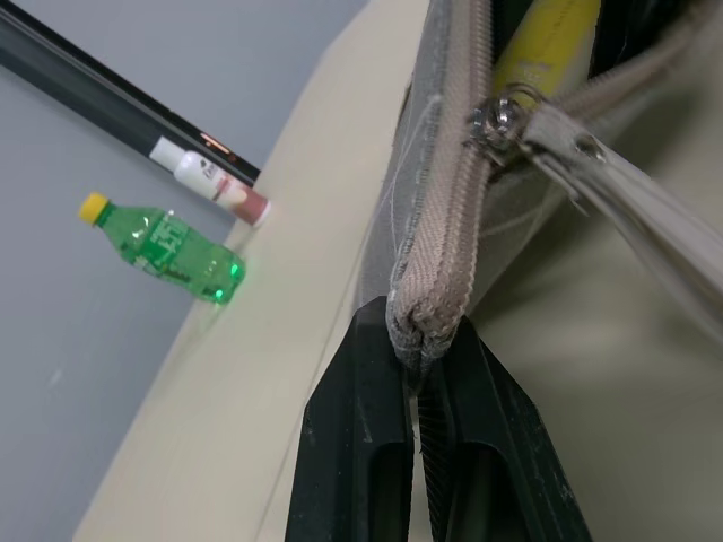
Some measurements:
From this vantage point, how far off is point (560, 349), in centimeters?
13.3 cm
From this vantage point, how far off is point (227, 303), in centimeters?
48.5 cm
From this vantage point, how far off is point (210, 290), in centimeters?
47.2 cm
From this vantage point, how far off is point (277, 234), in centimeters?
46.8 cm
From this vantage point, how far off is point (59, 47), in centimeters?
77.6 cm
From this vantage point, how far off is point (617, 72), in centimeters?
8.9 cm
